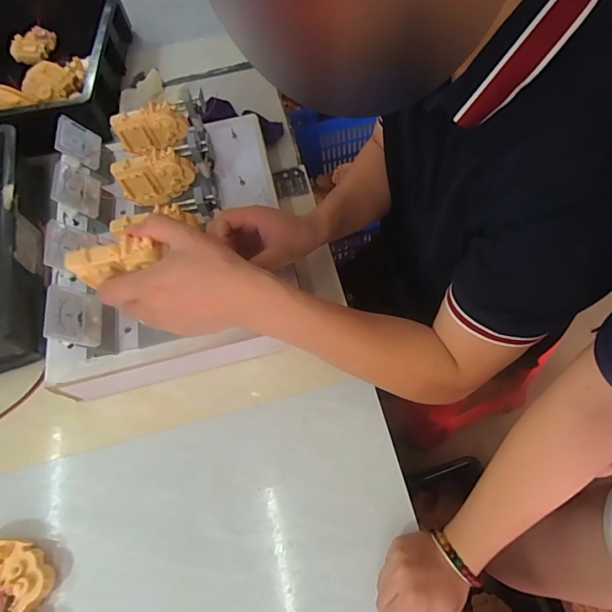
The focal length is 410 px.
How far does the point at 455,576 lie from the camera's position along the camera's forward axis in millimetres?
380

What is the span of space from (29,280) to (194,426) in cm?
33.5

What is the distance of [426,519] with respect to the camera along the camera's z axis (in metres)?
1.034

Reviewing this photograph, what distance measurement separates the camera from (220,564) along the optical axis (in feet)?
1.476

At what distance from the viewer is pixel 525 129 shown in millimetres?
313

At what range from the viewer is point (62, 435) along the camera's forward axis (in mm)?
552

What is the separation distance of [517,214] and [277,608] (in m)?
0.459

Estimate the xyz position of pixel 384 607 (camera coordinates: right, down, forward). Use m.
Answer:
(0.076, 0.291, 0.382)

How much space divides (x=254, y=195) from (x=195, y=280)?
0.902 feet

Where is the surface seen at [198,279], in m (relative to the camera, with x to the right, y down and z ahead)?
(-0.095, -0.023, 0.376)

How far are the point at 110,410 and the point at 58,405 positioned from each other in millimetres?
69

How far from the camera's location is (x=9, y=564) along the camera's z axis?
1.498 feet

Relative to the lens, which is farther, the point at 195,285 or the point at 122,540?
the point at 122,540

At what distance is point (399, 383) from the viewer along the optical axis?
42.0cm

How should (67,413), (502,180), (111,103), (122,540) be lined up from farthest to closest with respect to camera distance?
(111,103), (67,413), (122,540), (502,180)

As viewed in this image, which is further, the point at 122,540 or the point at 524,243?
the point at 122,540

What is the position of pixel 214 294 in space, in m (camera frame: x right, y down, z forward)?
(-0.081, -0.010, 0.378)

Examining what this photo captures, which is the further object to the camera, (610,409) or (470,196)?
(470,196)

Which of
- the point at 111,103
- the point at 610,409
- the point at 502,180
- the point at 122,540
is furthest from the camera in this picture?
the point at 111,103

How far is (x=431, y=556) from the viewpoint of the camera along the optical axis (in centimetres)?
39.4

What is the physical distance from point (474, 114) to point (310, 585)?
1.601 ft

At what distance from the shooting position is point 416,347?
40.4 cm

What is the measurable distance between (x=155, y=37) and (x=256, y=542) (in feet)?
3.620
